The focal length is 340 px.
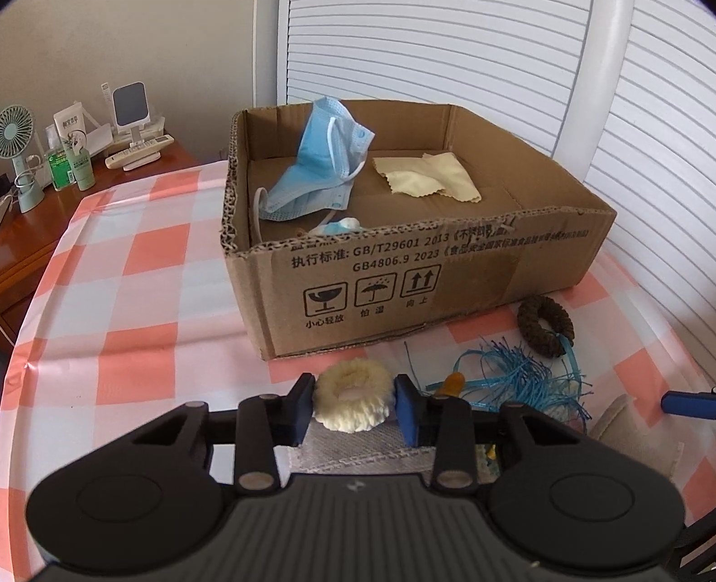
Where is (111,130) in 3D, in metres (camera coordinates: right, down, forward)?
(-0.539, -0.358, 0.531)

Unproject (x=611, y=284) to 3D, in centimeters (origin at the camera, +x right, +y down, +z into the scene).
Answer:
(23.7, -0.8, 24.9)

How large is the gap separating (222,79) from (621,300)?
0.958 meters

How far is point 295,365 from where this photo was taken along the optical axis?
0.181 meters

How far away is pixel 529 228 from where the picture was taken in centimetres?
16.4

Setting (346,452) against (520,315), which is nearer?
(346,452)

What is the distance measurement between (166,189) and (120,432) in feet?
0.864

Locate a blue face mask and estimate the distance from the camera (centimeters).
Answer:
(314, 165), 27.6 centimeters

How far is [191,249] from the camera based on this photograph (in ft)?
0.802

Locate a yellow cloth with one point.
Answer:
(427, 176)

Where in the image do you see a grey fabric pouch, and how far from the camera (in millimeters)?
[360, 444], 131 millimeters

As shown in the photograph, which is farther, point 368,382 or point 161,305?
point 161,305

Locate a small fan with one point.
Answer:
(13, 138)

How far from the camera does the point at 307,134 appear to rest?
251 mm

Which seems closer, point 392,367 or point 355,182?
point 392,367

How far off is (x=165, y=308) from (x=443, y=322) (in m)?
0.184

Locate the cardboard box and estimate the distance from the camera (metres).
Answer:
(405, 287), 0.168 metres

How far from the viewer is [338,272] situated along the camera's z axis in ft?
0.478

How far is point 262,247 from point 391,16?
0.595 meters

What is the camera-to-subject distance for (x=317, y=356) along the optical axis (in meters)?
0.186

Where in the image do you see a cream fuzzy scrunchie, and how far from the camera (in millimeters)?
(351, 396), 132 millimeters

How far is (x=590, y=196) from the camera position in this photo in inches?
8.13

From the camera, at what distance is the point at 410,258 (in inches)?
6.04
